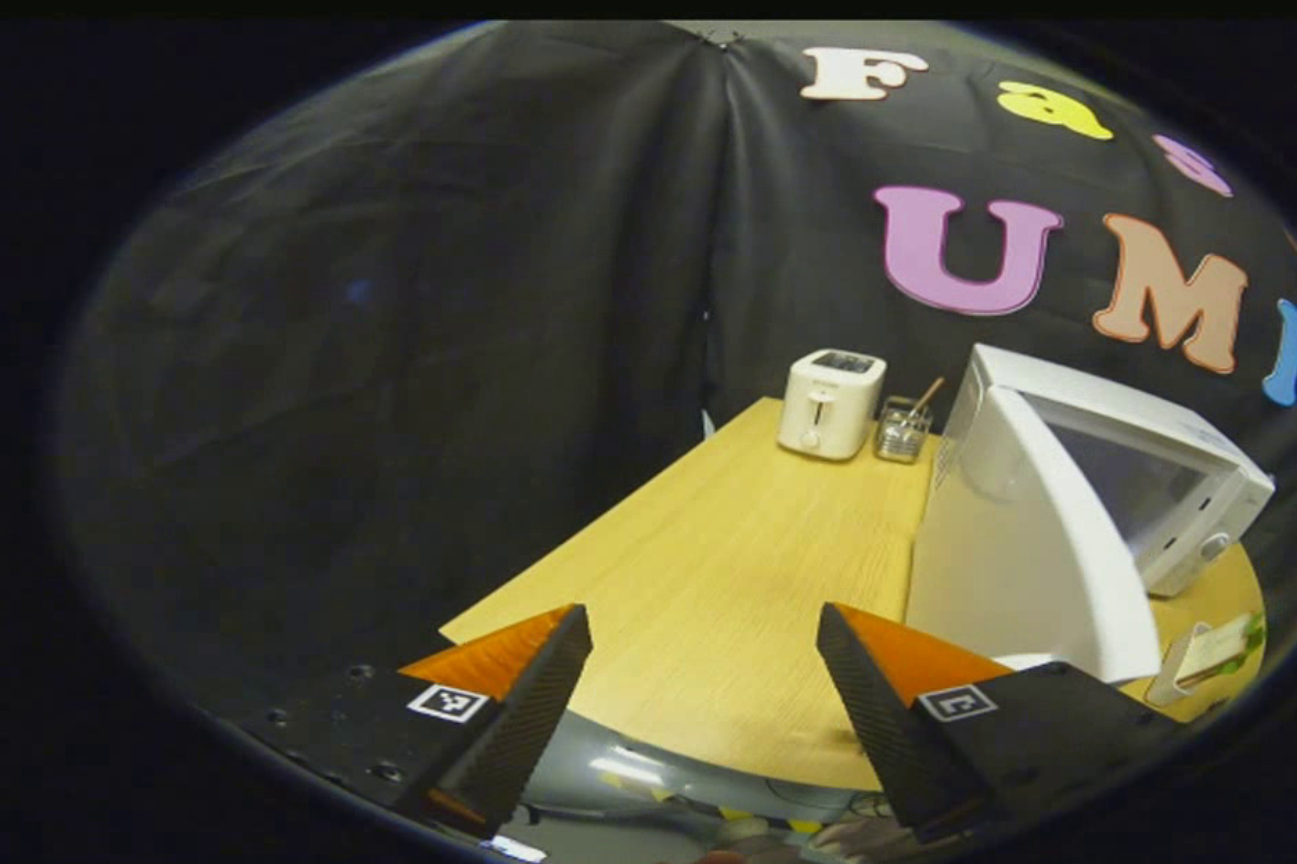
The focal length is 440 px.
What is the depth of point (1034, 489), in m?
0.200
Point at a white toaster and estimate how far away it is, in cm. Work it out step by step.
Location: (829, 403)
Opposite edges: (785, 392), (871, 414)
Apparent size = sqrt((871 - 785)**2 + (414 - 392)**2) = 89 px
Real size ~ 13.1 cm
Distance from the camera = focal length * real size / apparent size = 440 * 13.1 / 89 = 64.8 cm
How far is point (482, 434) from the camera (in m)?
0.539
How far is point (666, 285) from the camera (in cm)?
71.5
